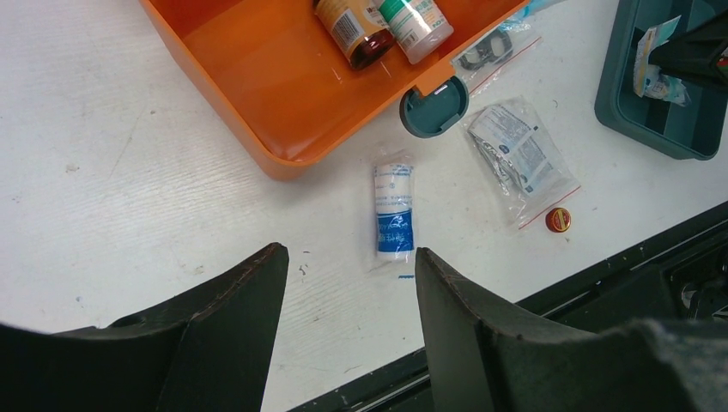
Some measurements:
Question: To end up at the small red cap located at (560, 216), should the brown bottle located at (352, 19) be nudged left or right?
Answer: right

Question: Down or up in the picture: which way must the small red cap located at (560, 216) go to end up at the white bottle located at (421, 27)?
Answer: up

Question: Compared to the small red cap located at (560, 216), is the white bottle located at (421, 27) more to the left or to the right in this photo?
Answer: left

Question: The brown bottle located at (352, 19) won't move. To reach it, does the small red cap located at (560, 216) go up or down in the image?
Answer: up

